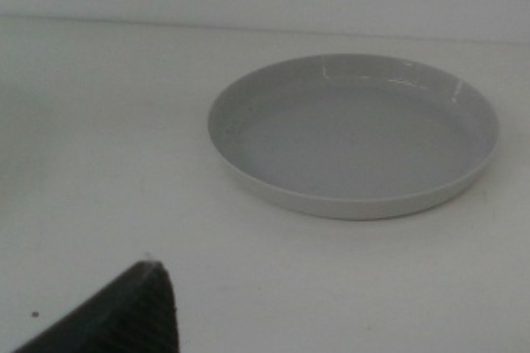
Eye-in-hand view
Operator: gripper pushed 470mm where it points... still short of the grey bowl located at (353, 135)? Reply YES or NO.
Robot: NO
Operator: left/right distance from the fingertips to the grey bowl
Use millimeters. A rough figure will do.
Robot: left: 12mm
